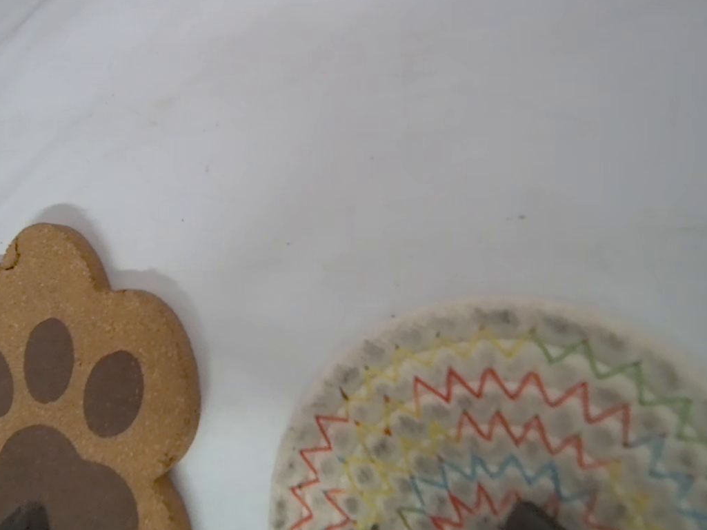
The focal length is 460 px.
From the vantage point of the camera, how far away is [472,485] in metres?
0.107

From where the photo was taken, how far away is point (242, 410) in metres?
0.123

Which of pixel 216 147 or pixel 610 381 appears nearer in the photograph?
pixel 610 381

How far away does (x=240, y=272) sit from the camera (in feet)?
0.409

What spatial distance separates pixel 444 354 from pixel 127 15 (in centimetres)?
13.2

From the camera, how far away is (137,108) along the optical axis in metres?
0.133

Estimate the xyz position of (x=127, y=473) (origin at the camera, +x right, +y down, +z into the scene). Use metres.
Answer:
(-0.065, 0.056, 0.123)

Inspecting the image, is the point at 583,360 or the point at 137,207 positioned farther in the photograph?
the point at 137,207

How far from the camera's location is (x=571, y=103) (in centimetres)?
11.2

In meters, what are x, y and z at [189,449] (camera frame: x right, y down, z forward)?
(-0.047, 0.049, 0.125)

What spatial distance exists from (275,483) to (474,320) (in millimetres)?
61

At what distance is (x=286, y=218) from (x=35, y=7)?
0.385ft

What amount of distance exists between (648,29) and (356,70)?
0.202 ft

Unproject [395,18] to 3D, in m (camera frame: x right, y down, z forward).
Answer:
(0.009, -0.058, 0.120)

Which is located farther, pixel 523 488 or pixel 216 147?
pixel 216 147

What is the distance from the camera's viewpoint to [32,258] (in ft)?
0.436

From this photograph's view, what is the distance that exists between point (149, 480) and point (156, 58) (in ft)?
0.381

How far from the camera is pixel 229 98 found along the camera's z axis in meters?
0.127

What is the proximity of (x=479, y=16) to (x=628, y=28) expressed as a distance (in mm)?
30

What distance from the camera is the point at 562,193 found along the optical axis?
4.38 inches

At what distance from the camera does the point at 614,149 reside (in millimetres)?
110
